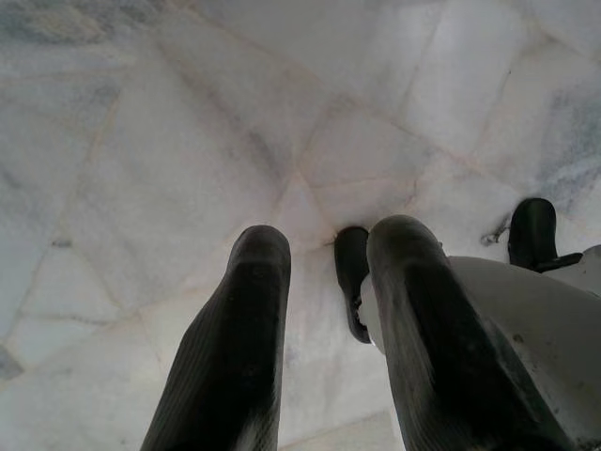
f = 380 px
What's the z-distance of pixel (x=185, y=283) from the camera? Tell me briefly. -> Estimated at 64.5 cm.
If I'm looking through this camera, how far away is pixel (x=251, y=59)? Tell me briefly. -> The depth is 62.6 cm.
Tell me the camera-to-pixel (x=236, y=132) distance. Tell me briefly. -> Its depth is about 62.8 cm.
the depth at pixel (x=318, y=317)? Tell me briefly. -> Close to 66.3 cm.
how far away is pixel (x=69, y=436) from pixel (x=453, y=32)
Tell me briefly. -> Straight line: 95.1 cm.
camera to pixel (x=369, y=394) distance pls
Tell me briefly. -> Roughly 67.9 cm from the viewpoint.
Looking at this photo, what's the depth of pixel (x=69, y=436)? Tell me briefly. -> 65.8 cm, roughly.
